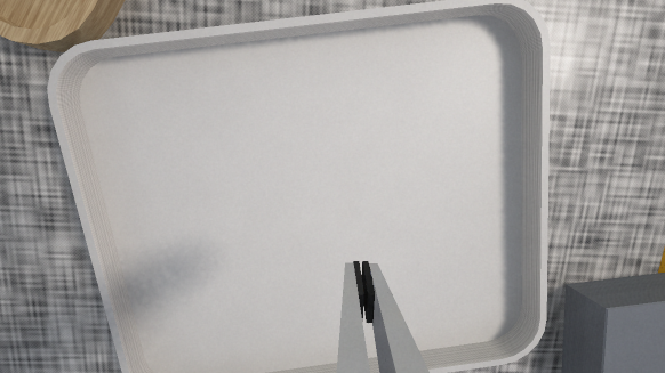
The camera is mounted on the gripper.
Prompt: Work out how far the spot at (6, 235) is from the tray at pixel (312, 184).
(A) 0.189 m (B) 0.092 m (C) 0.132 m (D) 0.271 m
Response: (A)

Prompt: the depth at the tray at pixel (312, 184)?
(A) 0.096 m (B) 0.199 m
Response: (B)

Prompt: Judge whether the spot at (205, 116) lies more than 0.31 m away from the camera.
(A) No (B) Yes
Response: (A)

